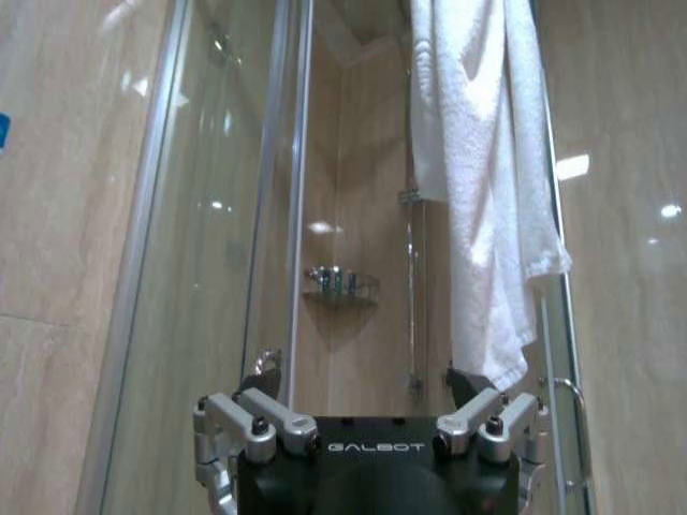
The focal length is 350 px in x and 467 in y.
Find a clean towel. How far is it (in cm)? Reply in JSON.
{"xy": [478, 113], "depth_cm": 52.6}
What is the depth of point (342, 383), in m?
1.448
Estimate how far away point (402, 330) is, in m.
1.368
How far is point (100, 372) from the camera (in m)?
0.735
